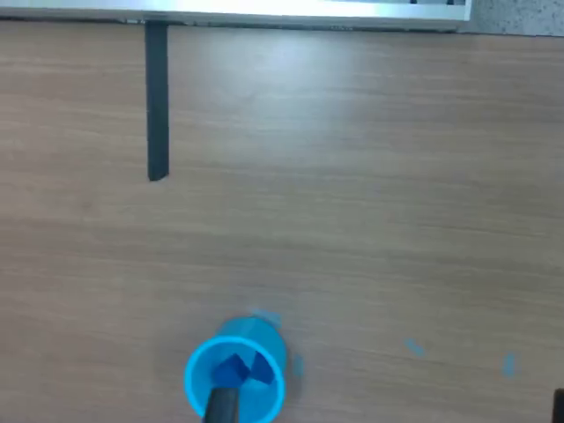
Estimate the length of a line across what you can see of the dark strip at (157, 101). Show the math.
True size ≈ 2.3 cm
Edge pixels: (146, 101), (168, 101)
Apparent size = 168 - 146 = 22 px
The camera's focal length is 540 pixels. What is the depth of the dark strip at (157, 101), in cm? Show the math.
Depth = focal length × true size / apparent size = 540 × 2.3 / 22 = 56.5 cm
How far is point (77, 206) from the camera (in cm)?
59.4
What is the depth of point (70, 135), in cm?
57.9
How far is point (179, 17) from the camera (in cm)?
49.9
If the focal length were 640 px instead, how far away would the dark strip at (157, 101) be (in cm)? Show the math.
Depth = focal length × true size / apparent size = 640 × 2.3 / 22 = 66.9 cm
